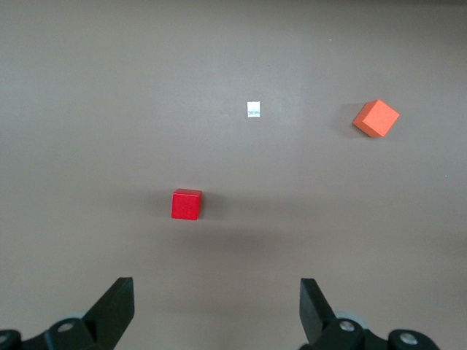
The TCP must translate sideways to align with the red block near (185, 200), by 8cm left.
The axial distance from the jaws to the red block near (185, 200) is 36cm.
